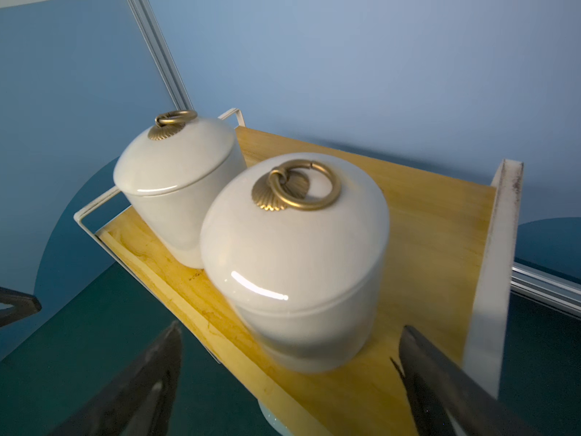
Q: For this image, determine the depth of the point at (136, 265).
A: 7.3 inches
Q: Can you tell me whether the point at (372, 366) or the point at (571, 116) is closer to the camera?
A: The point at (372, 366)
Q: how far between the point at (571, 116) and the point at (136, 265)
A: 18.8 inches
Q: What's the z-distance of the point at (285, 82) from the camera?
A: 17.9 inches
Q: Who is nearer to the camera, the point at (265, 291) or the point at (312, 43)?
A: The point at (265, 291)
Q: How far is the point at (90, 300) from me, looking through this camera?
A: 23.8 inches
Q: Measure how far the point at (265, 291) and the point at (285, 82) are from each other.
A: 18.2 inches
